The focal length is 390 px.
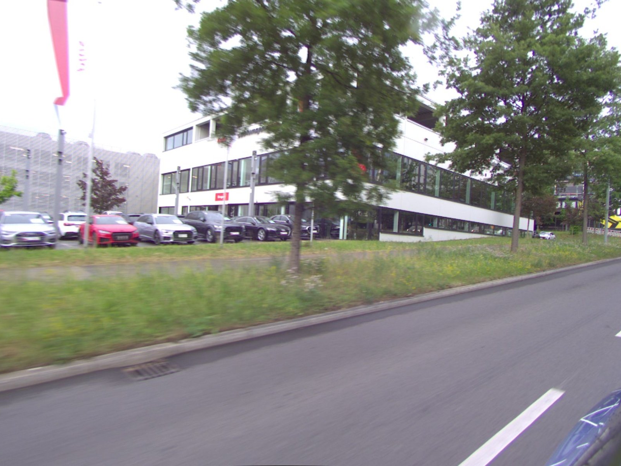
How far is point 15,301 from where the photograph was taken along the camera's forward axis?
477 centimetres

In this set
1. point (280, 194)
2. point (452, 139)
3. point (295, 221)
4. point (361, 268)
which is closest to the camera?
point (280, 194)

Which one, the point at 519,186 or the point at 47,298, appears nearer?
the point at 47,298

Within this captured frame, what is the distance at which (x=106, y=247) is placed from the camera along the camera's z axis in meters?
14.2

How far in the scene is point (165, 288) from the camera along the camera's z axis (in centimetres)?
579

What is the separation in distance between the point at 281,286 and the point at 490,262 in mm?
8658

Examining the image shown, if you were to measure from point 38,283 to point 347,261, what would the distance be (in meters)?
7.34

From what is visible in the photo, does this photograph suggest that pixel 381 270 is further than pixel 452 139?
No

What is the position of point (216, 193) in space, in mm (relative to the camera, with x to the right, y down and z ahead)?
(-9208, -3673, 36899)

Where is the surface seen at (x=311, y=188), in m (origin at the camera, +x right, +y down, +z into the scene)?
(0.01, -0.80, 7.19)

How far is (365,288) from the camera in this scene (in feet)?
25.7

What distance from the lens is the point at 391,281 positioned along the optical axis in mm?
7969

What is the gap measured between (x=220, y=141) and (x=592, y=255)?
20094mm

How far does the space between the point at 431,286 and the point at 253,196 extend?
63.7 feet

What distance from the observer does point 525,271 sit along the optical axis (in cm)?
1316

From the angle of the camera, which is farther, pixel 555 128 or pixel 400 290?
pixel 555 128

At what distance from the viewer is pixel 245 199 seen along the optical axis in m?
33.1

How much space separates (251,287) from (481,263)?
8976 mm

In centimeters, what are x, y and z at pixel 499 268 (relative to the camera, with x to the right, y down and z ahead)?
(587, 106, 1249)

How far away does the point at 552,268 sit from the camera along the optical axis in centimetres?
1480

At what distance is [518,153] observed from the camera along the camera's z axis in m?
17.9

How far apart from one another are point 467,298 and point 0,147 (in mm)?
56260

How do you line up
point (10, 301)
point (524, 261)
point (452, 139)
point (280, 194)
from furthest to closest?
point (452, 139) → point (524, 261) → point (280, 194) → point (10, 301)
